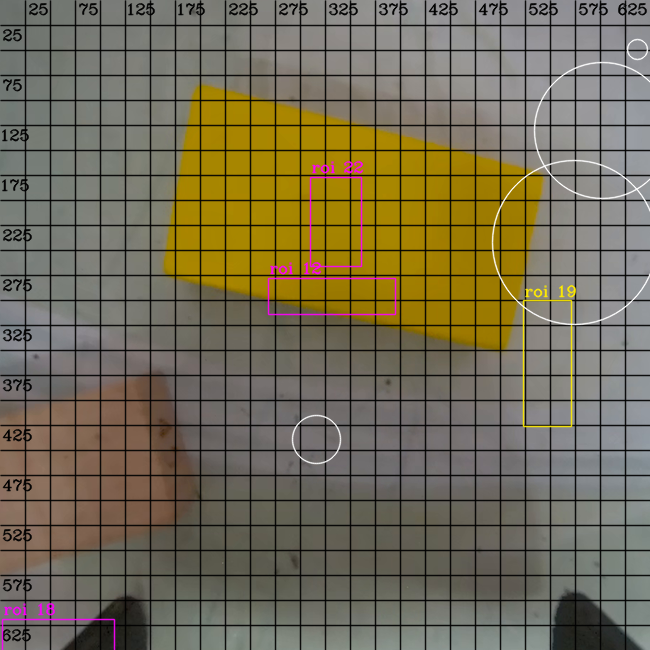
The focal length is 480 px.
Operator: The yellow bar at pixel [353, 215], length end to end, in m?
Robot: approx. 0.060 m
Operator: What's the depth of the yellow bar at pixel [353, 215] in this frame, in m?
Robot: approx. 0.081 m
